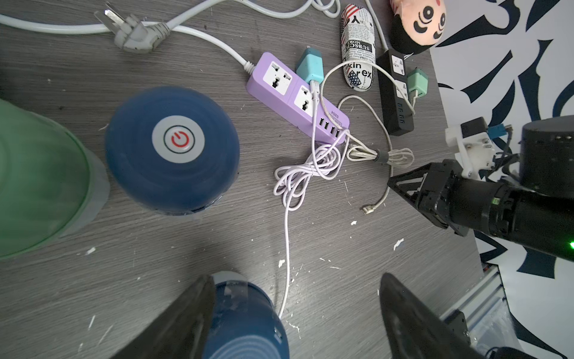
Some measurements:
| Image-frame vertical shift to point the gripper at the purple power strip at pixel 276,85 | Up. |
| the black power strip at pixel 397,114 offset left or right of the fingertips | 20.0 centimeters to the right. |
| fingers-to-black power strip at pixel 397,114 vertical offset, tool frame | 0.9 centimeters up. |
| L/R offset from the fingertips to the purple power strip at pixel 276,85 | 2.1 centimeters to the left. |
